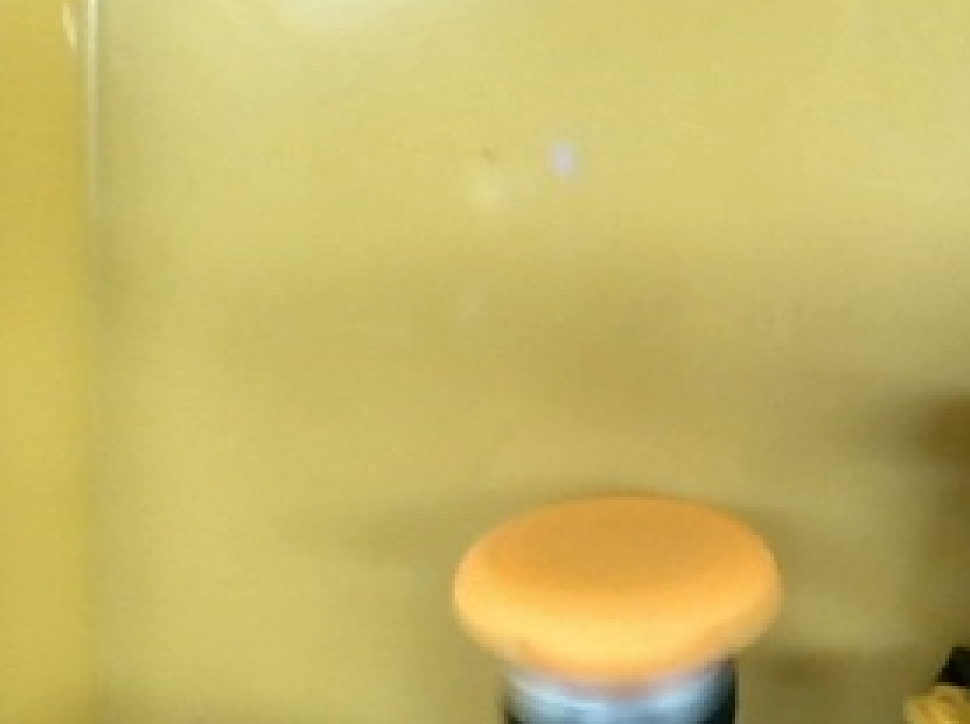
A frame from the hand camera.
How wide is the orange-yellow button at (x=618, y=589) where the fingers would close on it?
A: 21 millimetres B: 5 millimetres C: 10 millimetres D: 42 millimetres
D

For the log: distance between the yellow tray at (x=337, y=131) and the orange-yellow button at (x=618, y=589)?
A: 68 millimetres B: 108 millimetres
A

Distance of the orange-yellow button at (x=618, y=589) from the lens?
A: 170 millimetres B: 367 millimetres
A

